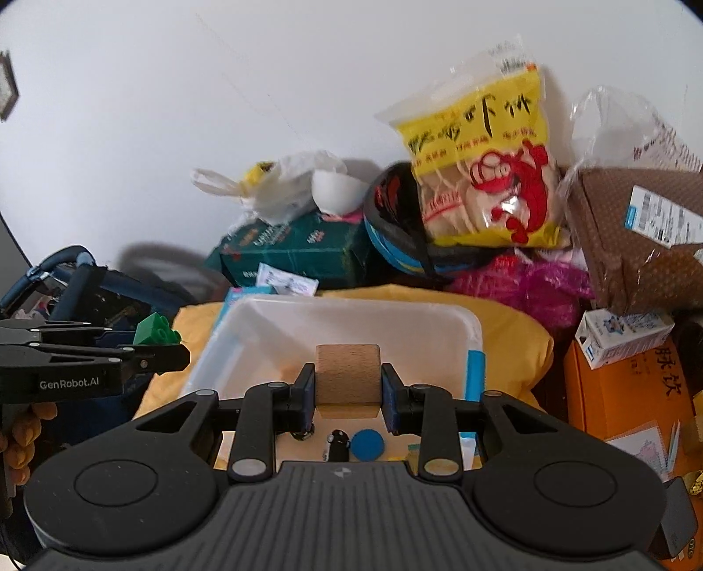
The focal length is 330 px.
Input: Between pixel (417,69) and pixel (570,421), which is further from where the shot was taken? Tell me briefly.
Output: The farther one is pixel (417,69).
Input: How do pixel (335,93) and pixel (187,282) compare, which is closer to the camera? Tell me briefly.
Output: Pixel (335,93), I think.
Input: How far apart, point to point, are pixel (417,69) and pixel (425,276) (millimetres)? Tell me briefly.
Output: 343 mm
Input: does pixel (425,276) sit further than 600 mm away from the lens
Output: No
Input: Less than 380 mm between the lens and pixel (111,100)?
Output: No
